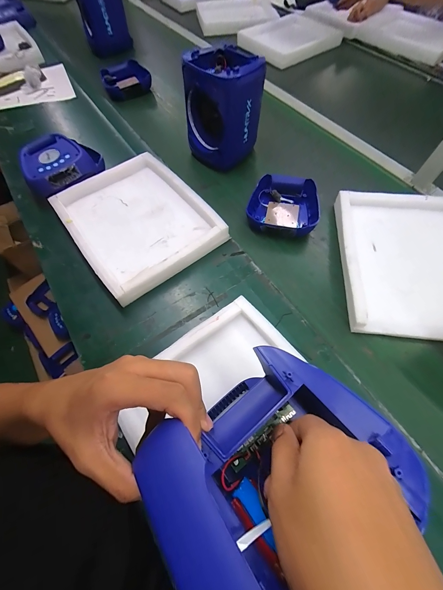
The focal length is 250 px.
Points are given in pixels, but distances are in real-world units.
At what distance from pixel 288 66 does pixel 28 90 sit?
103.1 centimetres

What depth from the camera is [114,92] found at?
91.2 centimetres

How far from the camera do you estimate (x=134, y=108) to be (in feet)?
2.910

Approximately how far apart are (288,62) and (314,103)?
21.1 cm

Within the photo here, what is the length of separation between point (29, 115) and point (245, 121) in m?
0.738

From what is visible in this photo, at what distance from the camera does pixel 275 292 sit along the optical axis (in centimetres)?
52.4

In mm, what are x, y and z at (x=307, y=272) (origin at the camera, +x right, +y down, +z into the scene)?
(197, -51, 568)

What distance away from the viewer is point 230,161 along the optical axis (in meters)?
0.689

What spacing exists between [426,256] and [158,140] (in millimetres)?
1042

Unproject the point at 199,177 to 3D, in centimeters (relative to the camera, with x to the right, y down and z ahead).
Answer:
(-6.3, -33.3, 70.7)

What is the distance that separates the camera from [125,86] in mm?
902

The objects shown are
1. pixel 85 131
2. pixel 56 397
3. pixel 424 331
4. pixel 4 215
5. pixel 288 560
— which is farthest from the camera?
pixel 4 215

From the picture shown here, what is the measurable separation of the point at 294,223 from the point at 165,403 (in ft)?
1.759

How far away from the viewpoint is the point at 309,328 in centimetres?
49.4

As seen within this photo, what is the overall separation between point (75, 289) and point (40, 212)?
0.251m

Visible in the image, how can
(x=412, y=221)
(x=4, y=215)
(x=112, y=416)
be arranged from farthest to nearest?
(x=4, y=215), (x=412, y=221), (x=112, y=416)

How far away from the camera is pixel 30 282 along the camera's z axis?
1210 millimetres

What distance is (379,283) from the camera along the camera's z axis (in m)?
0.524

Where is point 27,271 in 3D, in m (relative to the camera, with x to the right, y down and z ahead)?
(-0.974, -0.120, 1.253)

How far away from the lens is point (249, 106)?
0.603 metres

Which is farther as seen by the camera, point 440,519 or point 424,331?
point 424,331

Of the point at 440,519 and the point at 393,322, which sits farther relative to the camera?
the point at 393,322
